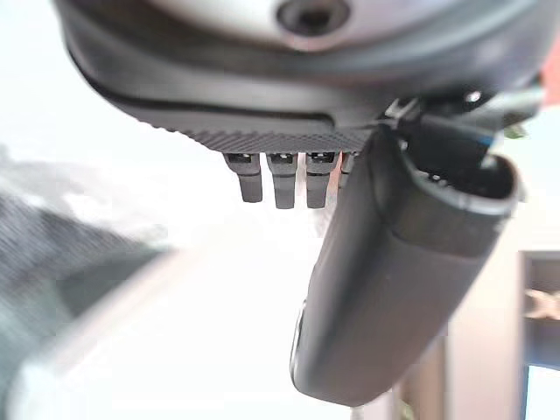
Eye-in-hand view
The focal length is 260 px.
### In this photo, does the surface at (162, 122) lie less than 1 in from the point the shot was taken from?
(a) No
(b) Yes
a

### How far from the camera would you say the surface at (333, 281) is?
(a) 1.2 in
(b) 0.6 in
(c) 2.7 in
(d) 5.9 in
c

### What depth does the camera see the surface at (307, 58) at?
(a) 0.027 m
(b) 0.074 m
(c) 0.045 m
c

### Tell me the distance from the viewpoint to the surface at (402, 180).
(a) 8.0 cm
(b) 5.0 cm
b

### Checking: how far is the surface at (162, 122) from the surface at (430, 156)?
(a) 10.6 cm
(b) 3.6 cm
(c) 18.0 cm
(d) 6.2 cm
d

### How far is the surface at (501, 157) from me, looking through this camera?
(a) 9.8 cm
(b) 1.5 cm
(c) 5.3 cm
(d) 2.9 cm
c

